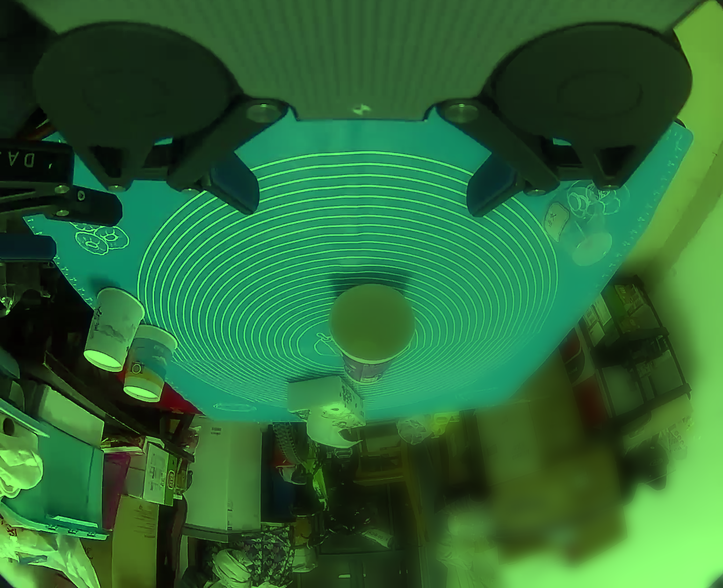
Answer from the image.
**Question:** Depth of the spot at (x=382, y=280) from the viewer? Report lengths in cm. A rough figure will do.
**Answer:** 33 cm.

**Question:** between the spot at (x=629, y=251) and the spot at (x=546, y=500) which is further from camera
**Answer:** The spot at (x=546, y=500).

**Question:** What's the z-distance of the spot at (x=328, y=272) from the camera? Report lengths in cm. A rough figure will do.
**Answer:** 32 cm.

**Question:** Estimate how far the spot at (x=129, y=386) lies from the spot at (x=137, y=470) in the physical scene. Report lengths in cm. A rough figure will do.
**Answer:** 81 cm.

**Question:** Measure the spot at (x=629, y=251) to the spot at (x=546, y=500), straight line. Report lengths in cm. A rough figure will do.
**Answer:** 92 cm.

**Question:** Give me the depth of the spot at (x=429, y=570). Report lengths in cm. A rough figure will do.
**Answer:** 178 cm.

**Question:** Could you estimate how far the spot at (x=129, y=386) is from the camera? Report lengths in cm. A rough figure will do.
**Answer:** 33 cm.

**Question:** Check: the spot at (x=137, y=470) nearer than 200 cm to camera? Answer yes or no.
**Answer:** Yes.

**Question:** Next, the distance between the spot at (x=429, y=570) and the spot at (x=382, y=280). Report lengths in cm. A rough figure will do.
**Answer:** 253 cm.

